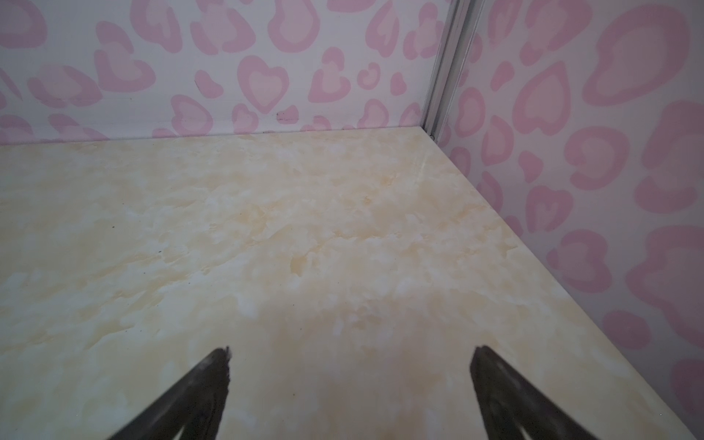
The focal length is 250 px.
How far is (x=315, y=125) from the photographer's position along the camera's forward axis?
43.8 cm

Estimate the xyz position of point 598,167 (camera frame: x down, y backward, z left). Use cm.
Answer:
(-5.1, -24.8, -25.1)

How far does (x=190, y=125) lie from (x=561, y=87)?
1.647ft

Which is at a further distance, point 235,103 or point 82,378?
point 235,103

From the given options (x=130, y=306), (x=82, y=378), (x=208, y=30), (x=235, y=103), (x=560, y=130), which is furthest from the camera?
(x=235, y=103)

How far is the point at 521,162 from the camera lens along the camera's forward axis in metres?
0.327

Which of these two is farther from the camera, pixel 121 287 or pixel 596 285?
pixel 596 285

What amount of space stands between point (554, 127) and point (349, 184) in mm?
246

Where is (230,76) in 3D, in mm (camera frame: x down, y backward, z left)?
(-198, -362, 176)

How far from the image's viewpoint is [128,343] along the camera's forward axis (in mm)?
173

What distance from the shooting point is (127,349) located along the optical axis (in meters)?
0.170

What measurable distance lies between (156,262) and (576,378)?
348 millimetres

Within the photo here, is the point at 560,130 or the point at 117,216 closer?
the point at 117,216

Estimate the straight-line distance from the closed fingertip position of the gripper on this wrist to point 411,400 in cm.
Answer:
9.9

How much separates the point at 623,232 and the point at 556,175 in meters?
0.082

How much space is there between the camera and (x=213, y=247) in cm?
23.4

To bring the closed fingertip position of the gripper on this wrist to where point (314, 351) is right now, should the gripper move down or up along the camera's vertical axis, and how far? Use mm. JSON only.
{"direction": "down", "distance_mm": 38}

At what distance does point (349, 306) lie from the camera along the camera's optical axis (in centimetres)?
20.5

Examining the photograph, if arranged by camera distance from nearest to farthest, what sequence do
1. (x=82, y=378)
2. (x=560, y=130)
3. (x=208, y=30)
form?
(x=82, y=378)
(x=560, y=130)
(x=208, y=30)

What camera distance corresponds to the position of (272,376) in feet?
0.545

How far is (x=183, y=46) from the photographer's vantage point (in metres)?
0.327

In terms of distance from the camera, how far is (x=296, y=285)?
213mm

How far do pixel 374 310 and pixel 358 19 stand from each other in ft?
1.220

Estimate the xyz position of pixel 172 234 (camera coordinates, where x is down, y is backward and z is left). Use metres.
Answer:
(0.012, -0.240, 0.172)

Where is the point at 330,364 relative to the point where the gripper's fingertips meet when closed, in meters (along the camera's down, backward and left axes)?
(0.044, -0.079, 0.014)

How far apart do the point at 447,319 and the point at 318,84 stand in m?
0.366

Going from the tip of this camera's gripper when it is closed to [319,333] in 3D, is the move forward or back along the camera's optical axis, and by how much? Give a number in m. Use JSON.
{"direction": "forward", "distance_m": 0.093}
